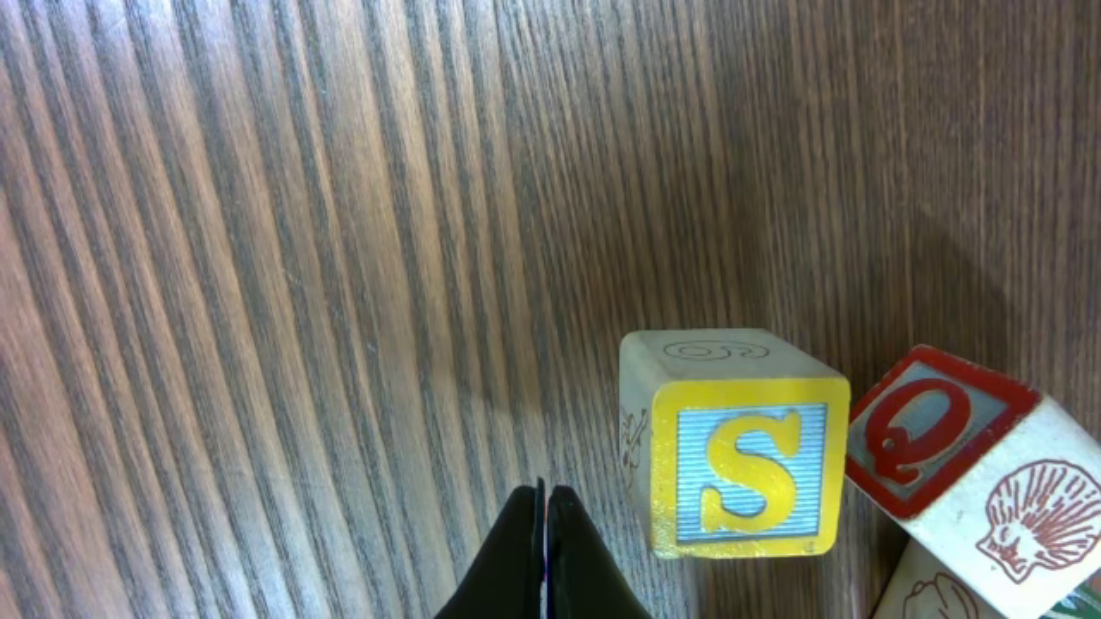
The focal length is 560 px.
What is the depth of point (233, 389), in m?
0.110
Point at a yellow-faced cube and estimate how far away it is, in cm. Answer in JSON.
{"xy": [731, 401], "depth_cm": 8.1}
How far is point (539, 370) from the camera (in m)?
0.111
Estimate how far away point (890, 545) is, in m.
0.120
